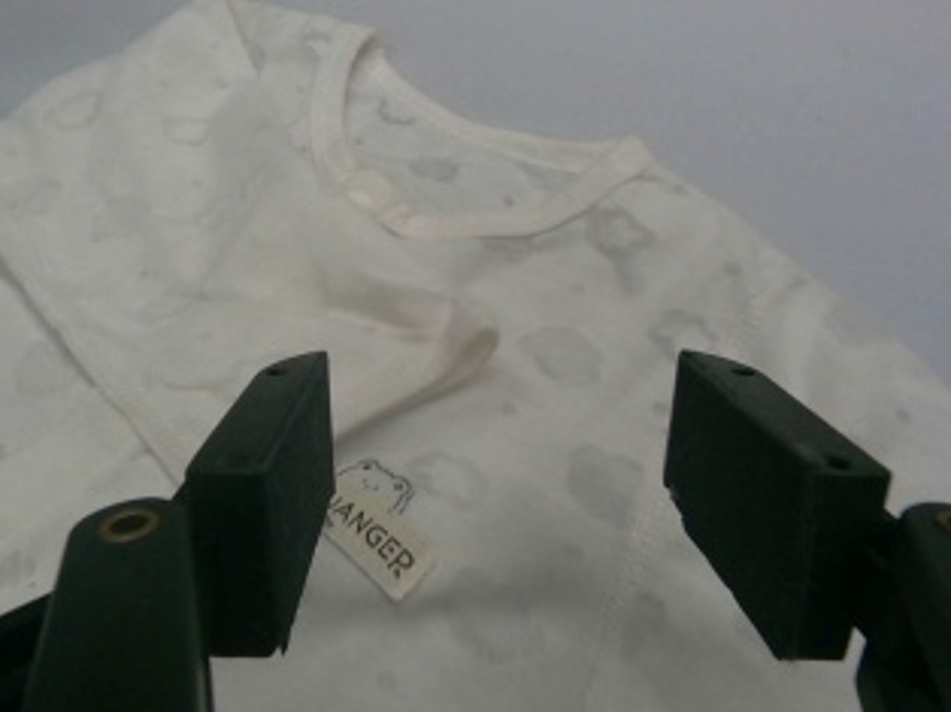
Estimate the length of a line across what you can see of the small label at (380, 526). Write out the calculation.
True size ≈ 1.5 cm
Endpoints: (351, 556), (404, 502)
Size in the image = sqrt((404 - 351)^2 + (556 - 502)^2) = 76 px
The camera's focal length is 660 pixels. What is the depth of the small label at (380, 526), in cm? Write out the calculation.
Distance = focal length * true size / size in the image = 660 * 1.5 / 76 = 13.0 cm
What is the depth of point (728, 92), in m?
0.218
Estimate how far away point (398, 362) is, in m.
0.161
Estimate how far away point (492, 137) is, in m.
0.209
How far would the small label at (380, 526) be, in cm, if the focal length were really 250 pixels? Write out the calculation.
Distance = focal length * true size / size in the image = 250 * 1.5 / 76 = 4.9 cm
